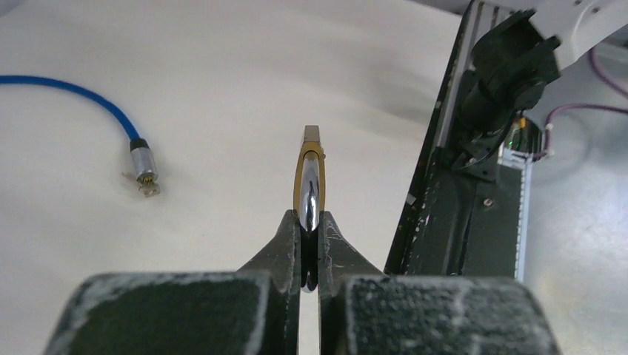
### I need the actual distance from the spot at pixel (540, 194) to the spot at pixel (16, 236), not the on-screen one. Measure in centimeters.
63.2 centimeters.

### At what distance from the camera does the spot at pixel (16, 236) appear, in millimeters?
350 millimeters.

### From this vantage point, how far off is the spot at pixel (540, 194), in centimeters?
41.5 centimeters.

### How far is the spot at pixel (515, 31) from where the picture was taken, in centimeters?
34.4 centimeters.

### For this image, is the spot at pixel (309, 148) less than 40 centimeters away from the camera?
Yes.

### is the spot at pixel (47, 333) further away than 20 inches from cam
No.

